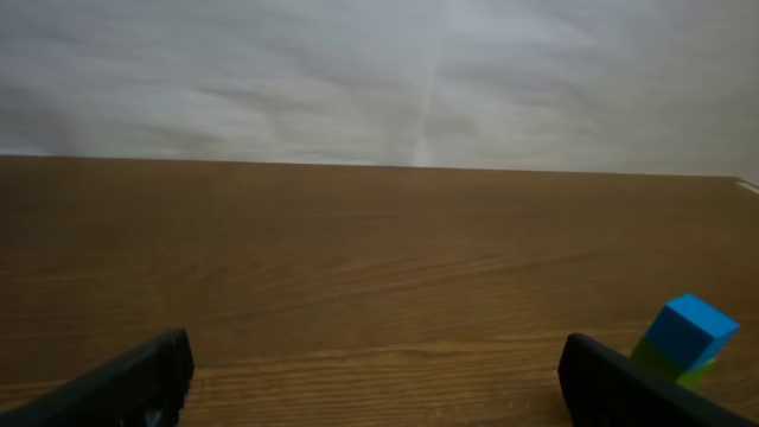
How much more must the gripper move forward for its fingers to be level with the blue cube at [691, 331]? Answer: about 4.2 inches
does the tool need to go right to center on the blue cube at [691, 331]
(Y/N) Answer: Y
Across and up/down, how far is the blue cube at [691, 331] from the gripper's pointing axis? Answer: right by 7.4 inches / down by 3.5 inches
